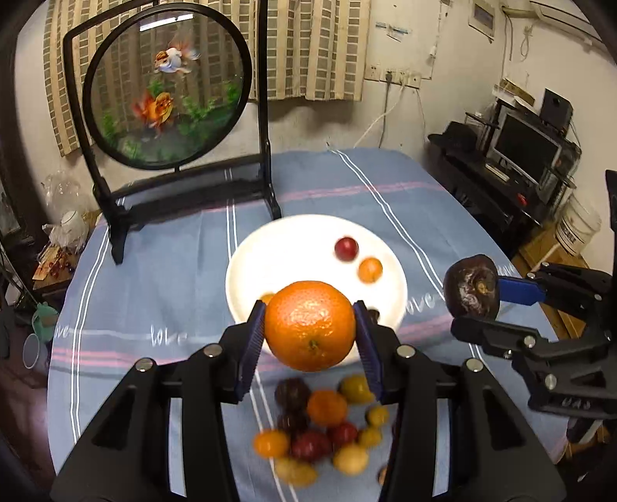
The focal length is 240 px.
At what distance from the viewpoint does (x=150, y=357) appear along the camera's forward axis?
0.813 ft

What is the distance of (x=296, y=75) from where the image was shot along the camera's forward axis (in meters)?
0.778

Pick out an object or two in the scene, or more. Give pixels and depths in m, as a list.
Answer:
- white plate (293, 239): 0.396 m
- red fruit (346, 249): 0.360 m
- small orange fruit (370, 270): 0.338 m
- blue striped tablecloth (161, 301): 0.312 m
- round goldfish screen (169, 83): 0.258 m

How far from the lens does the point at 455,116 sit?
3.537ft

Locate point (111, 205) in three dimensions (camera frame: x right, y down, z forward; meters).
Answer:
(-0.391, -0.086, 0.349)

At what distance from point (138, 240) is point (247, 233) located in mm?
236

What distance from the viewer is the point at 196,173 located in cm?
39.0

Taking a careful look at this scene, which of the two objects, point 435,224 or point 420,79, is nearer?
point 435,224

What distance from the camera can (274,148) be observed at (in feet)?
3.511

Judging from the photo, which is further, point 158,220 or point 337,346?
point 158,220

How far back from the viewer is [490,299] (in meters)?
0.108

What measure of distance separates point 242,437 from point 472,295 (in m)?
0.266

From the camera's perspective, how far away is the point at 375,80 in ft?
2.920

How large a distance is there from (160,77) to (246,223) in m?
0.315

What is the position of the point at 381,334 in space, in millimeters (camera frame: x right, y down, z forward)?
(30, 35, 91)

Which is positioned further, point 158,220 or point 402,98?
point 402,98

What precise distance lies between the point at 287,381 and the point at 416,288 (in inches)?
9.33

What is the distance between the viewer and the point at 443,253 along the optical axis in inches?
15.38
